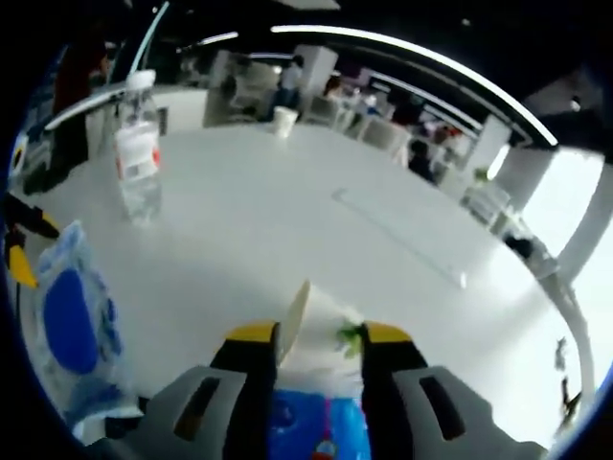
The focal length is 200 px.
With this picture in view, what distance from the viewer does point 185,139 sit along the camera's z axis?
1.281 ft

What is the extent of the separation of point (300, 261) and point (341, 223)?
10.9cm

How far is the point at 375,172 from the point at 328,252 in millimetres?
427

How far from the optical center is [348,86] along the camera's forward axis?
99.94 inches

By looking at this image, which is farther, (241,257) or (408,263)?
(408,263)

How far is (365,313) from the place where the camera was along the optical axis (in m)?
0.20

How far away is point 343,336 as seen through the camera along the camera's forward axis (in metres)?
0.11

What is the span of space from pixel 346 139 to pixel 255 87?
10.382 feet

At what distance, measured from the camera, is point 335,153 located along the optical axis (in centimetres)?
59.4

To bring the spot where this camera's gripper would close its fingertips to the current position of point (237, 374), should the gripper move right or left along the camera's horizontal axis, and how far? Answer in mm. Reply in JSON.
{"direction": "left", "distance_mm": 40}

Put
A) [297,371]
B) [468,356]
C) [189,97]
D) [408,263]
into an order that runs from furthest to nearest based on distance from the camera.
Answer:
[189,97] → [408,263] → [468,356] → [297,371]

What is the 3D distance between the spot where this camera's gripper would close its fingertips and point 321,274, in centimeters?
9.5

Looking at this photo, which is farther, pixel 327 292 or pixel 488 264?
pixel 488 264

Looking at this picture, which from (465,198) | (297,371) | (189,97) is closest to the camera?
(297,371)

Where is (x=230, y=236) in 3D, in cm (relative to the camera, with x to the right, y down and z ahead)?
(-9.9, 0.2, 22.0)

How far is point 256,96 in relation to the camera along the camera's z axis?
113.11 inches

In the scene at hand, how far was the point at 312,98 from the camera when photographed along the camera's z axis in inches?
91.43

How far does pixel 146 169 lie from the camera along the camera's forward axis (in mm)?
150

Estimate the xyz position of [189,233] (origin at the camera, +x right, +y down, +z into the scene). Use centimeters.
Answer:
(-14.5, -0.2, 20.1)

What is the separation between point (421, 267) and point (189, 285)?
1.030 ft

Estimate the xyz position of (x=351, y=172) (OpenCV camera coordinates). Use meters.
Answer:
(0.092, -0.163, 0.509)

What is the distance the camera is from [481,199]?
211.1cm

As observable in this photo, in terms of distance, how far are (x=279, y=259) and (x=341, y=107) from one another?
2.78m

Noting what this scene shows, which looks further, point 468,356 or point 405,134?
point 405,134

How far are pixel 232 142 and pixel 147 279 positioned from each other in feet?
1.33

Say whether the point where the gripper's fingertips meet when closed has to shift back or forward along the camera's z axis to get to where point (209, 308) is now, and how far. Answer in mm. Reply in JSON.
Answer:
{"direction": "forward", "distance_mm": 23}

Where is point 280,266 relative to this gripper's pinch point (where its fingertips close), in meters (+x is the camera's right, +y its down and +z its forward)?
(-0.050, -0.021, 0.084)
